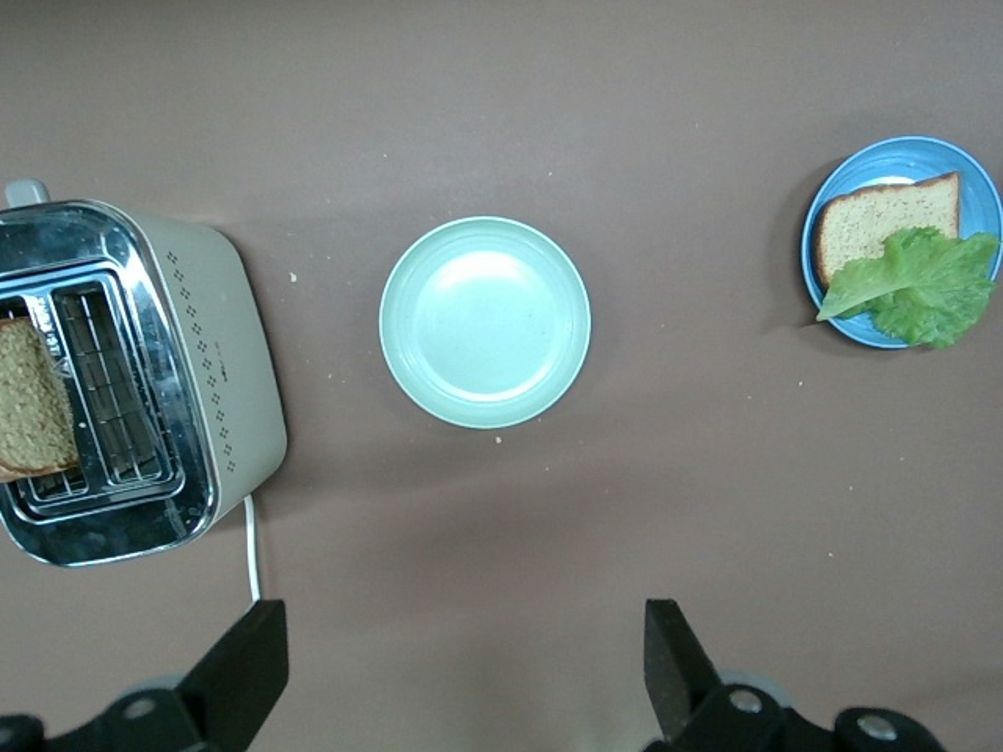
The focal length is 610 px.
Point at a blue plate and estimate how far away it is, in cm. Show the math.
Pixel: (486, 320)
Edge pixels: (411, 249), (559, 397)
Span in pixels = √((559 - 411)² + (397 - 249)²) = 209 px
Real span ≈ 19.8 cm
Distance = focal length · real span / span in pixels = 610 · 19.8 / 209 = 57.8 cm
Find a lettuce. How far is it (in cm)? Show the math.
Pixel: (925, 293)
Edge pixels: (901, 339), (913, 229)
Span in pixels = √((913 - 901)² + (339 - 229)²) = 111 px
Real span ≈ 10.6 cm
Distance = focal length · real span / span in pixels = 610 · 10.6 / 111 = 58.3 cm
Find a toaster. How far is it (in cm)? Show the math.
Pixel: (137, 298)
Edge pixels: (143, 213), (143, 553)
Span in pixels = 553 - 213 = 340 px
Real span ≈ 24.0 cm
Distance = focal length · real span / span in pixels = 610 · 24.0 / 340 = 43.1 cm
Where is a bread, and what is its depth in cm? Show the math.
Pixel: (854, 223)
Edge pixels: (814, 249), (957, 193)
Span in pixels = √((957 - 814)² + (249 - 193)²) = 154 px
Real span ≈ 14.5 cm
Distance = focal length · real span / span in pixels = 610 · 14.5 / 154 = 57.4 cm
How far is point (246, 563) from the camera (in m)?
0.62
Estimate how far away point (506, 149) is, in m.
0.57
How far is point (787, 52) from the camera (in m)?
0.57
